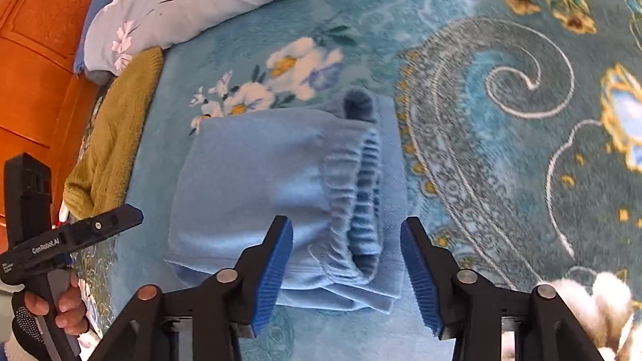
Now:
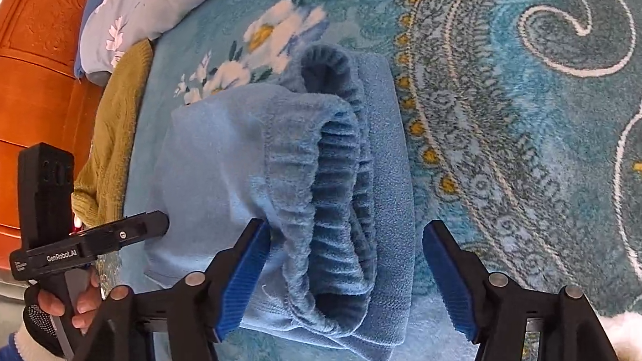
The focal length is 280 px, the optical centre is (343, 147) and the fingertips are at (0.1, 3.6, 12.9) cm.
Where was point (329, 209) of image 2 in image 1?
[363, 192]
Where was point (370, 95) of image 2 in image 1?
[383, 125]
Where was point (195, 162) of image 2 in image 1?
[236, 164]
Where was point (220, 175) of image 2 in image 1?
[267, 173]
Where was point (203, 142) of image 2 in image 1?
[247, 149]
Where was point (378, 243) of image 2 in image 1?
[383, 223]
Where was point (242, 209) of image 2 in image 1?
[288, 196]
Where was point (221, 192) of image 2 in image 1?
[266, 186]
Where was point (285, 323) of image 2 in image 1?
[315, 282]
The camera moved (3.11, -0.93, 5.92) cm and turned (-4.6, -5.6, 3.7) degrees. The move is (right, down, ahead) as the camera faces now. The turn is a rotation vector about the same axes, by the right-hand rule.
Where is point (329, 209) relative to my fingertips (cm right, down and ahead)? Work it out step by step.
Match in image 1: (363, 192)
Lens distortion: small
Corrected for the turn = (363, 192) rotated by (4.6, 5.6, -3.7) degrees = (393, 167)
Parallax in x = 393 - 329 = 64 px
Pixels from centre = 393 - 343 = 50 px
Depth = (focal length × move right - pixels from centre × move ahead) / parallax = (280 × 3.11 - 50 × 5.92) / 64 = (870.8 - 296) / 64 = 574.8 / 64 = 9.0 cm
Right of the camera = (x - centre x) × depth / focal length = (329 - 343) × 9.0 / 280 = -0.5 cm
Down from the camera = (y - centre y) × depth / focal length = (209 - 147) × 9.0 / 280 = 2.0 cm
From the fingertips = (right, down, depth) - fingertips = (-0.5, 2.0, 9.0) - (0.1, 3.6, 12.9) = (-0.6, -1.6, -3.9) cm
Is that point where the fingertips would close? no
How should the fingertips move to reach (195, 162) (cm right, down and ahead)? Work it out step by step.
Match in image 1: (236, 164)
Lens distortion: too large to triangulate
Estimated depth ≈ 16.0 cm
Right of the camera ≈ -9.4 cm
Down from the camera ≈ 0.9 cm
From the fingertips = (right, down, depth) - fingertips = (-9.4, 0.9, 16.0) - (0.1, 3.6, 12.9) = (-9.5, -2.7, 3.1) cm
Is that point where the fingertips would close? no
